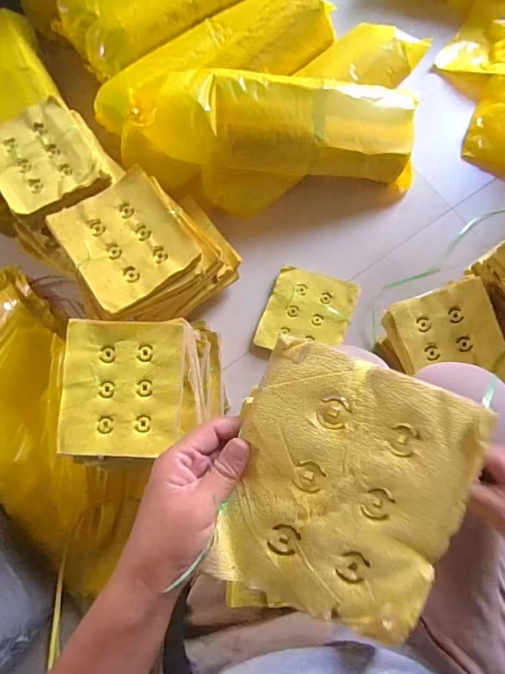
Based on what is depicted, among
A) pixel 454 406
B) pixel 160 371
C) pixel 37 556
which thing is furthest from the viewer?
pixel 37 556

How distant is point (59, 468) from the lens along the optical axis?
0.814 meters

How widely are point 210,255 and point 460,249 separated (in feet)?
1.864

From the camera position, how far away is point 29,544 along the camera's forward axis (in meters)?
0.768

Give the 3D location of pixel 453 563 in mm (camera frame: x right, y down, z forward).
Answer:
(194, 219, 380)

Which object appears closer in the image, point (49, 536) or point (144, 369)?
point (144, 369)

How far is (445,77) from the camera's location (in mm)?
1010

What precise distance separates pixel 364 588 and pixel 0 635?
22.57 inches

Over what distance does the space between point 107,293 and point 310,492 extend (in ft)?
1.635

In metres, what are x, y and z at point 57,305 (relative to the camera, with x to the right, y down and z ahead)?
(-0.413, -0.064, 0.964)

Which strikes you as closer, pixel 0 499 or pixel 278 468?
pixel 278 468

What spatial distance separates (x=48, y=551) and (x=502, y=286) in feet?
2.981

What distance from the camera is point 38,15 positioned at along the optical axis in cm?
110.6

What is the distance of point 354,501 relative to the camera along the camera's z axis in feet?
0.970

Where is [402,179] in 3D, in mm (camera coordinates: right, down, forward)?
(338, -350, 922)

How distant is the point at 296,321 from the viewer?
87.6cm

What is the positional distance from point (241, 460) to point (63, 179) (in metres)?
0.658

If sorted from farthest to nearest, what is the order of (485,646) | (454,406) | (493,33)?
(493,33)
(485,646)
(454,406)

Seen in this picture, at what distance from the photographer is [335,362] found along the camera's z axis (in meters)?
0.303

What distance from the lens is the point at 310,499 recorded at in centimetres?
30.1

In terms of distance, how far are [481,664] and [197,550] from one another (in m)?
0.300

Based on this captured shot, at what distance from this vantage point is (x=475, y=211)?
0.881 m

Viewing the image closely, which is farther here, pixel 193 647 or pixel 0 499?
pixel 0 499
